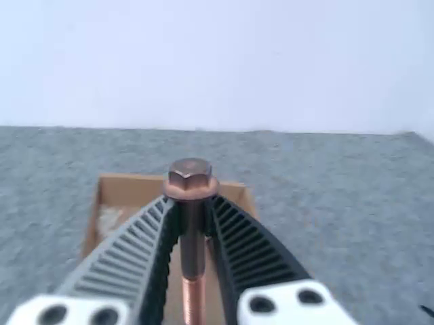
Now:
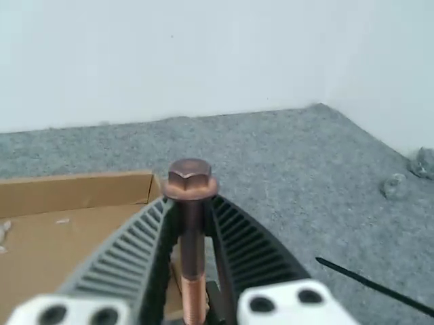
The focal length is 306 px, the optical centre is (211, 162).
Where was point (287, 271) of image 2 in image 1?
on the gripper
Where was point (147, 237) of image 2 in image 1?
on the gripper
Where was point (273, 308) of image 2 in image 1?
on the gripper
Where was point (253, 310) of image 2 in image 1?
on the gripper
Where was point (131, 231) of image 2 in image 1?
on the gripper
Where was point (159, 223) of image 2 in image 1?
on the gripper
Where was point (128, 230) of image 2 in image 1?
on the gripper
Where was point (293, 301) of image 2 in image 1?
on the gripper
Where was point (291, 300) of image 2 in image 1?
on the gripper
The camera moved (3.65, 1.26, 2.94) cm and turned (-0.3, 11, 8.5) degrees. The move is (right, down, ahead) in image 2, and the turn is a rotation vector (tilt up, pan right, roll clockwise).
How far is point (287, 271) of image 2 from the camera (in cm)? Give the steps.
Same point in image 1: it moves with the camera, so can't triangulate
Estimated depth: about 8.3 cm
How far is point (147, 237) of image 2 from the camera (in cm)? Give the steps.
Same point in image 1: it moves with the camera, so can't triangulate
Estimated depth: about 9.7 cm
